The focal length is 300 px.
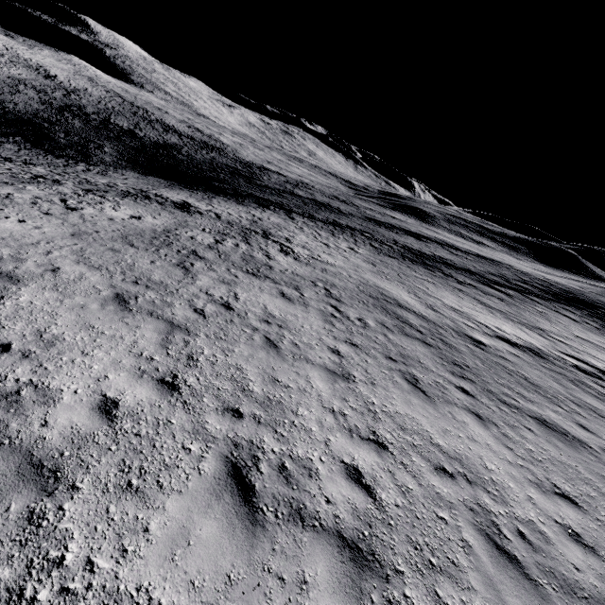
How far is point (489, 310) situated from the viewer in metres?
22.0

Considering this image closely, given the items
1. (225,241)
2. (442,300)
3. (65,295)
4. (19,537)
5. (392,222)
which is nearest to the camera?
(19,537)

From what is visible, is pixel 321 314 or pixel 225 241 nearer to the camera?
pixel 321 314

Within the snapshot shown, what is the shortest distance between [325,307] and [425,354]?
4116mm

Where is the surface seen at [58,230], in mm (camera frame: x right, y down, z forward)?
(-9252, -2738, 11453)

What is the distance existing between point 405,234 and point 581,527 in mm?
45154

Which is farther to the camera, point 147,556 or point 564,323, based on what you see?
point 564,323

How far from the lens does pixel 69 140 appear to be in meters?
51.2

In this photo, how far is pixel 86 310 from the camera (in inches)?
276

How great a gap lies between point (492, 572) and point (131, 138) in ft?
265

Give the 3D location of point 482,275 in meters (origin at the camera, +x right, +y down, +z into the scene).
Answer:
(19.91, -2.98, 33.44)

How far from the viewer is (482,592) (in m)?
3.97

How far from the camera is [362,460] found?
5387mm

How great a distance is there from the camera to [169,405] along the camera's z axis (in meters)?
5.18

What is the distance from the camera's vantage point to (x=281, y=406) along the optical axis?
6.02 m

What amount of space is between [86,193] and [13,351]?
20.0 metres

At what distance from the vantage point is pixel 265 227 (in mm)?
26719

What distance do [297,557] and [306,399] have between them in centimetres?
300

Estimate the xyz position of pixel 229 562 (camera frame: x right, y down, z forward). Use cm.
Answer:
(-82, 293, 340)

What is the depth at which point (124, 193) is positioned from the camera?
83.6 ft

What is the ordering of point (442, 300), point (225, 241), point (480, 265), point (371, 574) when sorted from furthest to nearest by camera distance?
point (480, 265) → point (442, 300) → point (225, 241) → point (371, 574)

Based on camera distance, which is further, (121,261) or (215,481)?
(121,261)

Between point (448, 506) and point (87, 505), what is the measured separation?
5.28m
